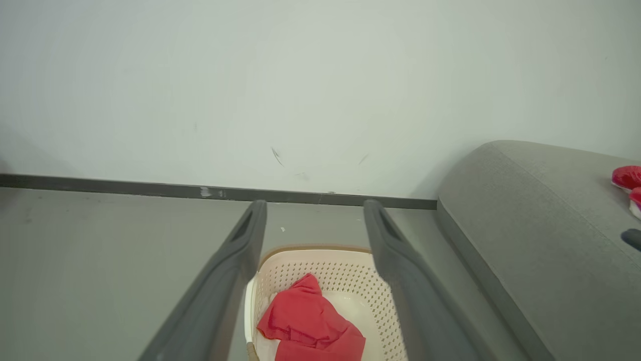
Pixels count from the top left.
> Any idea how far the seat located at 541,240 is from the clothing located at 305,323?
48.0 cm.
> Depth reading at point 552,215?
46.3 cm.
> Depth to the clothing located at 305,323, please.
43.6 cm.
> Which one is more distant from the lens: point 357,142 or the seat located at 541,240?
Point 357,142.
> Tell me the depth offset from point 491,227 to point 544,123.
12.7 cm.
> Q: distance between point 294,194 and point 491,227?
52.1 cm.
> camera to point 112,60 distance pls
46.5 cm.
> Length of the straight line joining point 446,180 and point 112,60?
87.5 cm.
